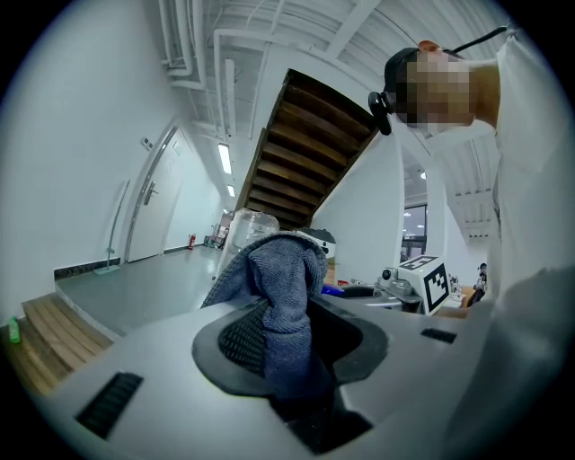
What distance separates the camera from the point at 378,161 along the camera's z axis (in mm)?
1400

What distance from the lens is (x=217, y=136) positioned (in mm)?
2003

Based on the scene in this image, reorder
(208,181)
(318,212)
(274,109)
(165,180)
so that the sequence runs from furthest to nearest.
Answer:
1. (208,181)
2. (318,212)
3. (165,180)
4. (274,109)

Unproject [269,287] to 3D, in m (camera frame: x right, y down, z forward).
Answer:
(-0.011, 0.035, 0.077)

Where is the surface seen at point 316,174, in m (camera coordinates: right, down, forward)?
(0.448, -0.848, 1.961)

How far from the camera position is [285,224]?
271.9 centimetres

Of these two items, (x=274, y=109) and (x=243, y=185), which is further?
(x=243, y=185)

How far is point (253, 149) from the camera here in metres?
2.342

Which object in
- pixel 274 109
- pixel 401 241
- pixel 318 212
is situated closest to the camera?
pixel 401 241

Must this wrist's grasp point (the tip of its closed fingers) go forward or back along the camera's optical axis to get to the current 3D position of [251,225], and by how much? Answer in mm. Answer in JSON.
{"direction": "forward", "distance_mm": 1305}

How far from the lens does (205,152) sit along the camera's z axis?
2.586 metres

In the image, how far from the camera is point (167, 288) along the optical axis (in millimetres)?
1153

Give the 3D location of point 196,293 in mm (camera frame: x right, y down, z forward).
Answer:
(-1066, 742, 1332)

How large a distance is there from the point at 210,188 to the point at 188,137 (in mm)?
2056

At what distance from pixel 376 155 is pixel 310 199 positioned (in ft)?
3.980

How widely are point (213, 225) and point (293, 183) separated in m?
2.811

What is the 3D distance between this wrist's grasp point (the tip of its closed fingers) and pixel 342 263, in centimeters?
169.0

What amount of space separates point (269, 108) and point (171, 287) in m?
2.455

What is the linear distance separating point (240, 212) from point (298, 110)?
1.371m

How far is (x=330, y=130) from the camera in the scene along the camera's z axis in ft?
4.562

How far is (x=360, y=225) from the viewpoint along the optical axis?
1496mm

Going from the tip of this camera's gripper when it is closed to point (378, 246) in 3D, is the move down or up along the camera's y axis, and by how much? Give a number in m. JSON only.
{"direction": "down", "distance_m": 0.110}

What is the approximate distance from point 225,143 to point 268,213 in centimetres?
154.4

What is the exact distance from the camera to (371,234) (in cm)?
131.8

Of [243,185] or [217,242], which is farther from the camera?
[217,242]

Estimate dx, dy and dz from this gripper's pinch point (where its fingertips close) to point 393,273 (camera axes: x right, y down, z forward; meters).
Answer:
(0.157, 0.014, 0.063)

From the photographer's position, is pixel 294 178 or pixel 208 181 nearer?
pixel 294 178
